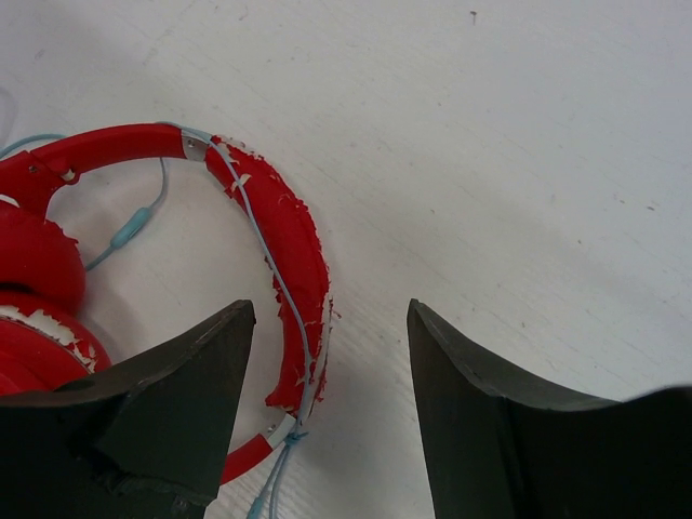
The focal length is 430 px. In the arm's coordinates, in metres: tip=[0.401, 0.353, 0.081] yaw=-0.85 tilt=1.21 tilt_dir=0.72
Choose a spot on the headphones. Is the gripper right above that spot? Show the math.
Headphones: at (49, 350)
Where the gripper would land: (331, 331)
Offset right in the picture ≈ -0.105 m
Offset up in the picture ≈ -0.012 m
Picture right, in the arm's axes = (cos(yaw), sin(yaw)) = (cos(-0.85), sin(-0.85)) = (0.660, -0.751)
Picture up, in the arm's axes = (-sin(yaw), cos(yaw)) = (0.751, 0.660)
Move = offset right * picture right + offset up * picture up = -0.105 * (0.660, -0.751) + (-0.012) * (0.751, 0.660) = (-0.078, 0.071) m
New position = tip + move = (0.401, 0.353) + (-0.078, 0.071) = (0.323, 0.424) m
Length of the move = sqrt((-0.078)^2 + 0.071^2) = 0.105 m
Lined up (within 0.02 m)? 0.105 >= 0.02, so no
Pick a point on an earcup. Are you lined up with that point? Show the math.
Earcup: at (41, 265)
Where the gripper would land: (331, 331)
Offset right in the picture ≈ -0.115 m
Offset up in the picture ≈ 0.021 m
Picture right, in the arm's axes = (cos(yaw), sin(yaw)) = (cos(-0.85), sin(-0.85)) = (0.660, -0.751)
Picture up, in the arm's axes = (-sin(yaw), cos(yaw)) = (0.751, 0.660)
Move = offset right * picture right + offset up * picture up = -0.115 * (0.660, -0.751) + 0.021 * (0.751, 0.660) = (-0.060, 0.100) m
New position = tip + move = (0.401, 0.353) + (-0.060, 0.100) = (0.341, 0.453) m
Length of the move = sqrt((-0.060)^2 + 0.100^2) = 0.117 m
Lined up (within 0.02 m)? 0.117 >= 0.02, so no
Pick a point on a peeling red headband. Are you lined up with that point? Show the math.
Peeling red headband: at (32, 175)
Where the gripper would land: (331, 331)
Offset right in the picture ≈ -0.133 m
Offset up in the picture ≈ 0.065 m
Picture right, in the arm's axes = (cos(yaw), sin(yaw)) = (cos(-0.85), sin(-0.85)) = (0.660, -0.751)
Picture up, in the arm's axes = (-sin(yaw), cos(yaw)) = (0.751, 0.660)
Move = offset right * picture right + offset up * picture up = -0.133 * (0.660, -0.751) + 0.065 * (0.751, 0.660) = (-0.039, 0.143) m
New position = tip + move = (0.401, 0.353) + (-0.039, 0.143) = (0.362, 0.496) m
Length of the move = sqrt((-0.039)^2 + 0.143^2) = 0.148 m
Lined up (within 0.02 m)? 0.148 >= 0.02, so no
